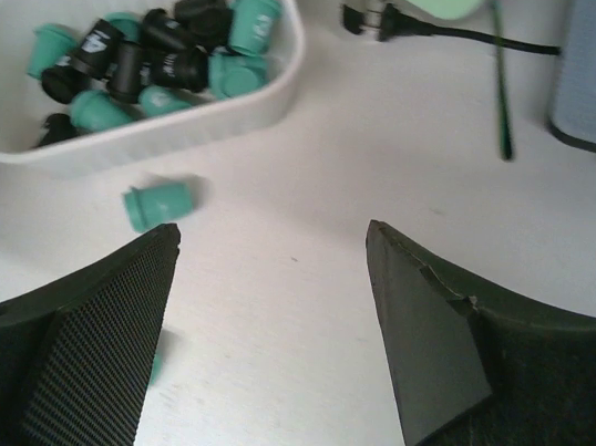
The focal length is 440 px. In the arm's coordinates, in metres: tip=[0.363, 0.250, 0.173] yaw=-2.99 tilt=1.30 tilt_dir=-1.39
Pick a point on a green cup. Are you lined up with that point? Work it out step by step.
Green cup: pixel (258, 9)
Where the gripper would land if lowered vertically: (290, 307)
Gap right in the image ≈ -0.015 m
Gap up in the image ≈ 0.205 m
Image right, in the arm's axes = (cos(yaw), sin(yaw)) = (cos(-2.99), sin(-2.99)) = (-0.989, -0.151)
Image up, in the arm's axes = (-sin(yaw), cos(yaw)) = (0.151, -0.989)
Move = gap right · image right + gap up · image up = -0.015 · (-0.989, -0.151) + 0.205 · (0.151, -0.989) = (0.046, -0.200) m
Target = tip + move = (0.363, 0.250) + (0.046, -0.200) = (0.409, 0.050) m
Length of the move = √(0.046² + (-0.200)²) = 0.205 m
Lined up (within 0.02 m)? 0.205 ≥ 0.02, so no
